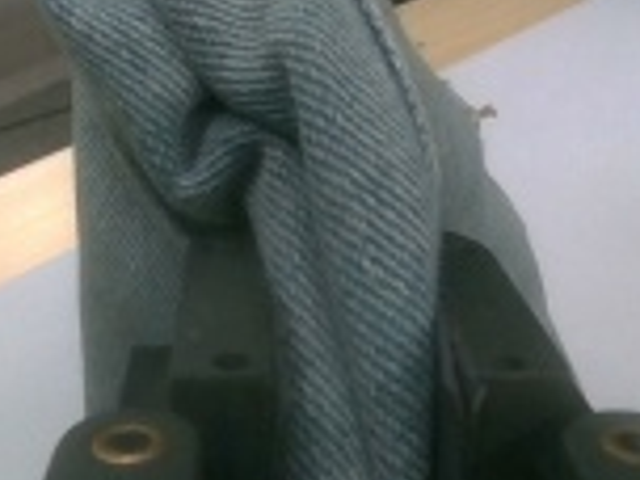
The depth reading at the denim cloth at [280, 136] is 9.6 centimetres.
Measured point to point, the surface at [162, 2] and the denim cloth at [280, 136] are 1.8 centimetres apart.
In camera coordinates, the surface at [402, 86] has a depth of 9.4 centimetres.
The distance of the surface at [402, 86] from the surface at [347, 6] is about 1.0 centimetres.
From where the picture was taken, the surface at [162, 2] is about 9.2 centimetres away.
